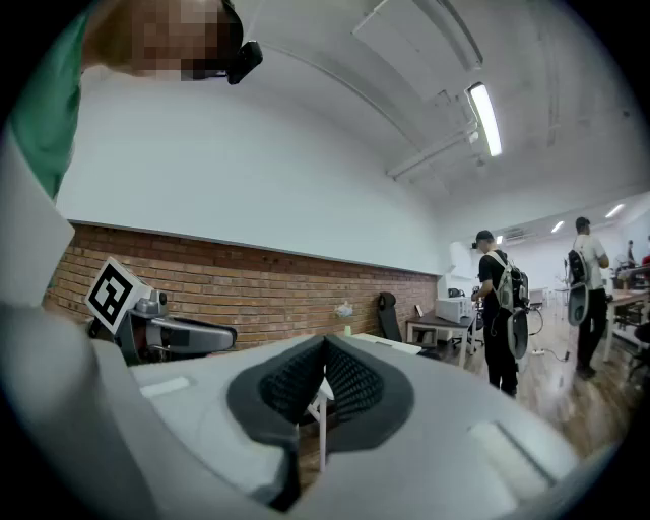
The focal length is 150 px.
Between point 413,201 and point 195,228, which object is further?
point 413,201

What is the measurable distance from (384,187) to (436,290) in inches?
92.52

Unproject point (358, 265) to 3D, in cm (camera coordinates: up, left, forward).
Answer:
(-6.2, -31.9, 152.0)

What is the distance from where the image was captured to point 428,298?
7.951 feet

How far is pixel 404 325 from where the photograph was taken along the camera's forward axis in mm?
1862

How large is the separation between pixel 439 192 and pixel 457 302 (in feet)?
7.97

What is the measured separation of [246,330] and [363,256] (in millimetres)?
1107

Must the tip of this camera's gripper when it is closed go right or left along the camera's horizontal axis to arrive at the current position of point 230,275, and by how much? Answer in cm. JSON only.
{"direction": "left", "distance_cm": 60.9}

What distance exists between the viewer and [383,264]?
5.027 ft

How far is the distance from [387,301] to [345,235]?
0.79m

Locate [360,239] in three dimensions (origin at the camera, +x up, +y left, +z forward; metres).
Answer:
(0.188, -0.312, 1.391)

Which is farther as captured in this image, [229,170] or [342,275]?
[342,275]

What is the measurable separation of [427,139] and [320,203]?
1880 millimetres

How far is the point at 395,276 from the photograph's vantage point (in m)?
1.88

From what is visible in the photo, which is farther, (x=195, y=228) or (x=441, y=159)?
(x=441, y=159)

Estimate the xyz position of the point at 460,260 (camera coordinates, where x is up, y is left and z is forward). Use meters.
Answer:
(-0.026, -3.346, 3.098)

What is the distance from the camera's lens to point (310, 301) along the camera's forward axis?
1.17m

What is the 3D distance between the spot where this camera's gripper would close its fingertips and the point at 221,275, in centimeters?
99.2

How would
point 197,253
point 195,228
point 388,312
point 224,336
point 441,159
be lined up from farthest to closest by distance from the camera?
point 441,159
point 388,312
point 197,253
point 195,228
point 224,336

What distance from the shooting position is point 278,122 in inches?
43.03

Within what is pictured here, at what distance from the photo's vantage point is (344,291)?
137.2 centimetres

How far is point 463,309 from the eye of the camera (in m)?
1.40

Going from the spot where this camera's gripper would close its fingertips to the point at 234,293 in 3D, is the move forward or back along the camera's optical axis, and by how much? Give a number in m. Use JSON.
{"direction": "forward", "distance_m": 0.772}

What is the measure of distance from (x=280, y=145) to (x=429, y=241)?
2695 mm

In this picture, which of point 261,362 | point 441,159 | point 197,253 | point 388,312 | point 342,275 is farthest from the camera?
point 441,159

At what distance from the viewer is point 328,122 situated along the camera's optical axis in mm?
1480

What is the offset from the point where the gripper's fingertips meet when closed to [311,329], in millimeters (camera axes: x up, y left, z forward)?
(-495, 111, 1023)
